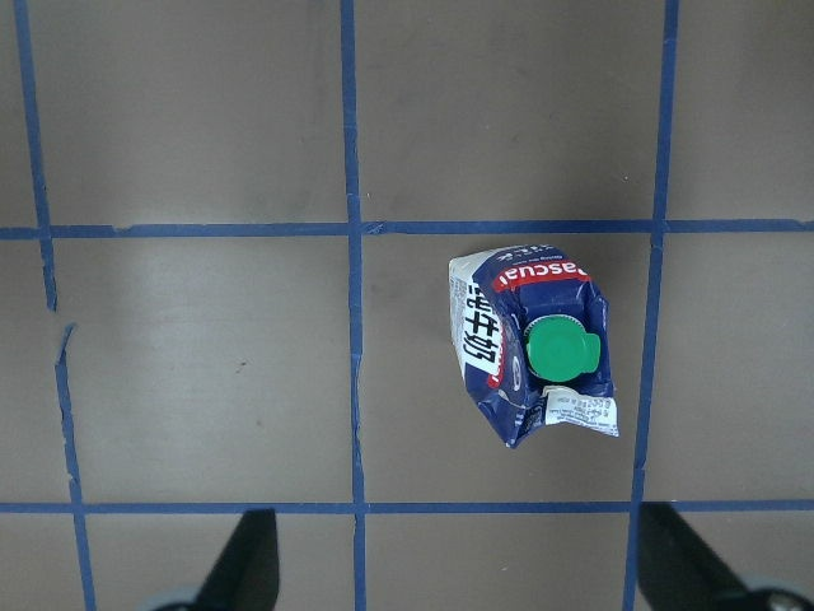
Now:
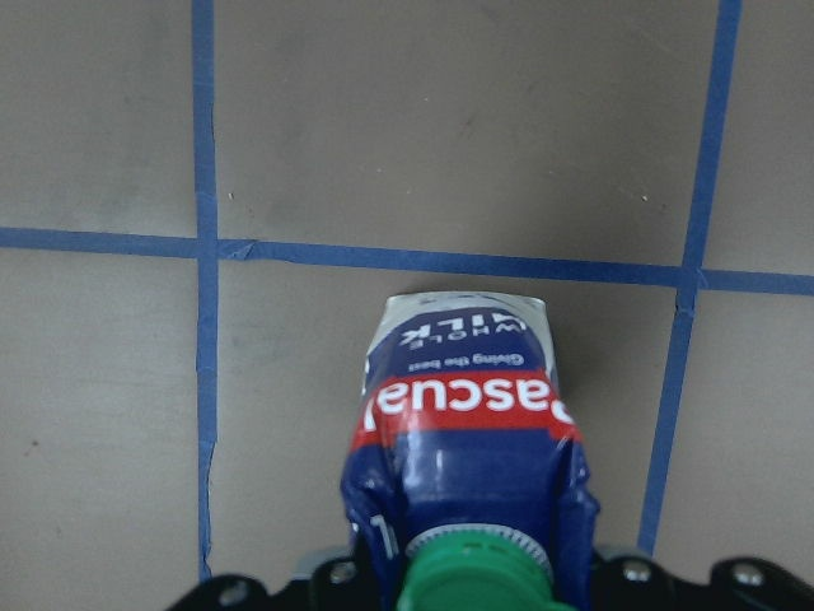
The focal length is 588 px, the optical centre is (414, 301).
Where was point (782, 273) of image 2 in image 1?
[716, 219]
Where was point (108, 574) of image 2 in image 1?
[291, 451]
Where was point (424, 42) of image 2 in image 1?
[484, 93]
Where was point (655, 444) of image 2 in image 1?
[645, 336]
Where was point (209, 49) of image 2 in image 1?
[353, 105]
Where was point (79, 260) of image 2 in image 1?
[273, 241]
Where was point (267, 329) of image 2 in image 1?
[393, 277]
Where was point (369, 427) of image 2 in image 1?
[505, 283]
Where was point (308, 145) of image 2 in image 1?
[416, 160]
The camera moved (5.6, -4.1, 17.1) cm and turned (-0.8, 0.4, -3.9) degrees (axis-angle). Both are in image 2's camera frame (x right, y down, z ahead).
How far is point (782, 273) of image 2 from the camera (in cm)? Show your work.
In image 1: (716, 219)
Lens distortion: small
Corrected for the turn = (716, 219) rotated by (0.8, -0.4, 3.9) degrees = (717, 232)
Disparity in x = 717 − 782 = -65 px
Pixels from centre = 717 − 414 = 303 px
Depth = (focal length × move right − pixels from centre × move ahead) ÷ disparity = (588 × 5.6 − 303 × 17.1) ÷ (-65) = (3292.8 − 5181.3) ÷ (-65) = -1888.5 ÷ (-65) = 29.1 cm
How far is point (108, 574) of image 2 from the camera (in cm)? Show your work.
In image 1: (291, 451)
Lens distortion: small
Corrected for the turn = (291, 451) rotated by (0.8, -0.4, 3.9) degrees = (278, 434)
Disparity in x = 278 − 108 = 170 px
Pixels from centre = 278 − 414 = -136 px
Depth = (focal length × move right − pixels from centre × move ahead) ÷ disparity = (588 × 5.6 − (-136) × 17.1) ÷ 170 = (3292.8 − (-2325.6)) ÷ 170 = 5618.4 ÷ 170 = 33.0 cm
